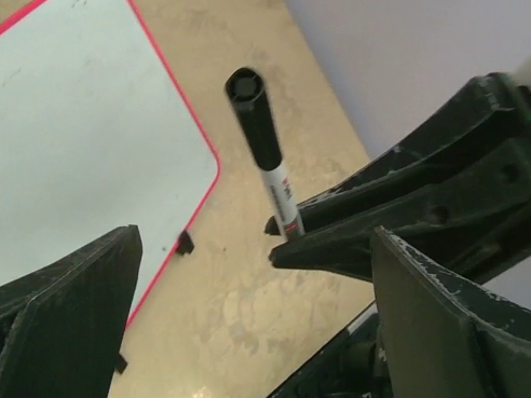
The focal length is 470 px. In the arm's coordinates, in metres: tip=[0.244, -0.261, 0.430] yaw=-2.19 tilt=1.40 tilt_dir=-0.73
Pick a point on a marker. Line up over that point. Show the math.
Marker: at (246, 94)
Where the gripper would land: (29, 363)
Gap right in the picture ≈ -0.019 m (measured in the arm's xy plane; from this camera angle, the point appears right of the landing spot)
Gap up in the picture ≈ 0.032 m
Picture right, in the arm's axes = (cos(yaw), sin(yaw)) = (cos(-2.19), sin(-2.19)) = (-0.580, -0.814)
Picture up, in the arm's axes = (-sin(yaw), cos(yaw)) = (0.814, -0.580)
Move = gap right · picture right + gap up · picture up = -0.019 · (-0.580, -0.814) + 0.032 · (0.814, -0.580) = (0.037, -0.003) m
Goal = tip + move = (0.244, -0.261) + (0.037, -0.003) = (0.281, -0.264) m
Distance to move = √(0.037² + (-0.003)²) = 0.037 m
Lined up before moving (within 0.02 m)? 0.037 ≥ 0.02, so no
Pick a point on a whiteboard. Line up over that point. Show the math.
Whiteboard: at (37, 150)
Where the gripper would land: (29, 363)
Gap right in the picture ≈ -0.055 m
Gap up in the picture ≈ 0.149 m
Picture right, in the arm's axes = (cos(yaw), sin(yaw)) = (cos(-2.19), sin(-2.19)) = (-0.580, -0.814)
Picture up, in the arm's axes = (-sin(yaw), cos(yaw)) = (0.814, -0.580)
Move = gap right · picture right + gap up · picture up = -0.055 · (-0.580, -0.814) + 0.149 · (0.814, -0.580) = (0.153, -0.042) m
Goal = tip + move = (0.244, -0.261) + (0.153, -0.042) = (0.397, -0.303) m
Distance to move = √(0.153² + (-0.042)²) = 0.159 m
Lined up before moving (within 0.02 m)? 0.159 ≥ 0.02, so no
